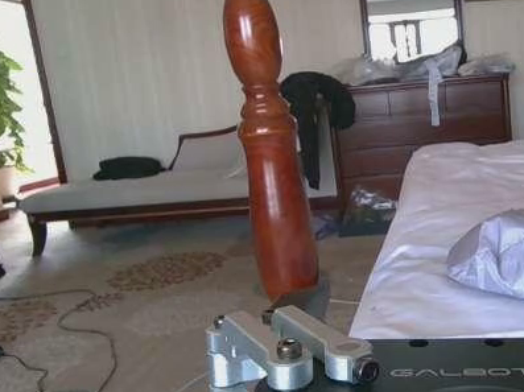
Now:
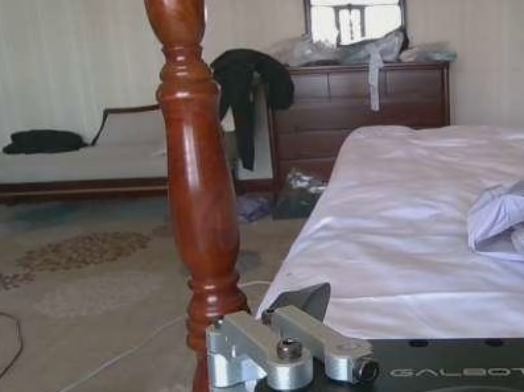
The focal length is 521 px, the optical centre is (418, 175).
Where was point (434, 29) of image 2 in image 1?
[492, 41]
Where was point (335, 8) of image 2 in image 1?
[391, 25]
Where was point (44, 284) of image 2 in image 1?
[132, 303]
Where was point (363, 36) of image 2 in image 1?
[420, 51]
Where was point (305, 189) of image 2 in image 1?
[369, 206]
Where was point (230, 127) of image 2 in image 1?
[296, 148]
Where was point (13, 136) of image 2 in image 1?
[101, 164]
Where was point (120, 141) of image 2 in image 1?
[195, 166]
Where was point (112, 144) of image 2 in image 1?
[188, 168]
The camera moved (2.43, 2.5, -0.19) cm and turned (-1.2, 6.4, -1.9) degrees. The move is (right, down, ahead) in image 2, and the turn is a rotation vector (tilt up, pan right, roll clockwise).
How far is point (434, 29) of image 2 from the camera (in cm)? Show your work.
Match in image 1: (492, 41)
Lens distortion: small
Corrected for the turn = (492, 41) rotated by (1.2, -6.4, 1.9) degrees = (438, 32)
Parallax in x = 438 - 434 = 4 px, too small to triangulate
Depth ≈ 375.7 cm
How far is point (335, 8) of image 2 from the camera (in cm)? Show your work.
Match in image 1: (391, 25)
Lens distortion: small
Corrected for the turn = (391, 25) rotated by (1.2, -6.4, 1.9) degrees = (337, 9)
Parallax in x = 337 - 335 = 2 px, too small to triangulate
Depth ≈ 362.3 cm
